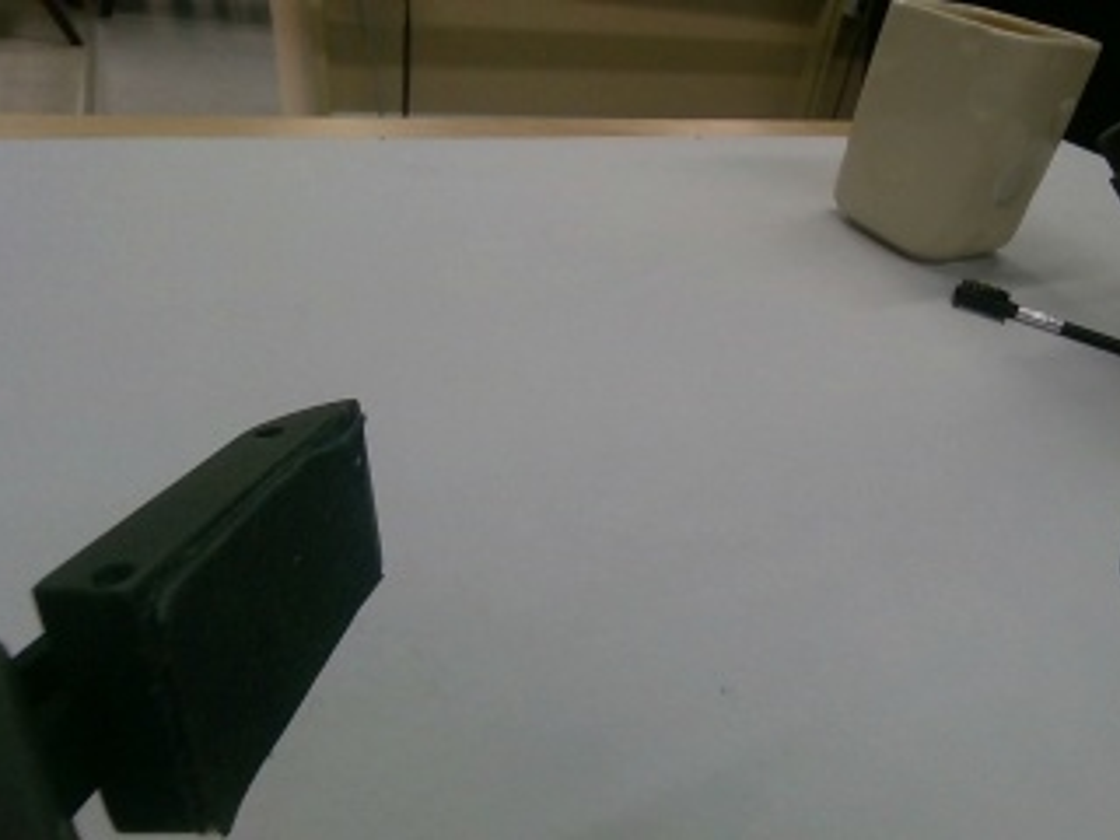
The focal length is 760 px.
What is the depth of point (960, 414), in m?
0.278
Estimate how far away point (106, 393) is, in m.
0.205
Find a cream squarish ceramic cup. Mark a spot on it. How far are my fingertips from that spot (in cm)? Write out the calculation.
Where the fingertips would meet: pixel (740, 434), depth ≈ 11.2 cm
Cream squarish ceramic cup: pixel (978, 75), depth ≈ 33.4 cm
Forward = object depth - fingertip depth = 33.4 - 11.2 = 22.2 cm
Right of the fingertips ≈ 12.5 cm
Down from the fingertips ≈ -15.5 cm
Straight-line distance = sqrt(forward^2 + right^2 + down^2) = sqrt(22.2^2 + 12.5^2 + (-15.5)^2) = 29.8 cm
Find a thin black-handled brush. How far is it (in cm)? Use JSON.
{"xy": [985, 299], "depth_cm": 35.1}
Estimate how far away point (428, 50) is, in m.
1.461
